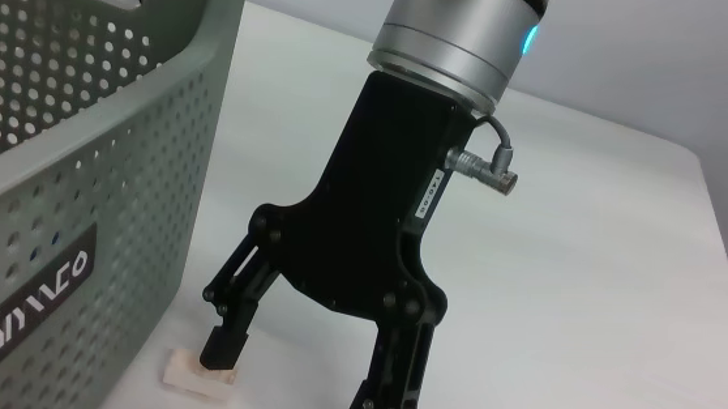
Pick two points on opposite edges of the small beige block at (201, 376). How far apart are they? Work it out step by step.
Physical span ~ 3.1 cm
Endpoints: (166, 364), (232, 387)
Apparent span = sqrt((232 - 166)**2 + (387 - 364)**2) = 70 px
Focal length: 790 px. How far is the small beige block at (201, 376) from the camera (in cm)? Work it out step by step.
Depth = focal length * physical span / apparent span = 790 * 3.1 / 70 = 35.0 cm
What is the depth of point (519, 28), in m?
0.284
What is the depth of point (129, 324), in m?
0.325
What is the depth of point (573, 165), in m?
0.688
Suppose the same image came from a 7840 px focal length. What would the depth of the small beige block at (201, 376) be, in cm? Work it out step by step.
Depth = focal length * physical span / apparent span = 7840 * 3.1 / 70 = 347.2 cm
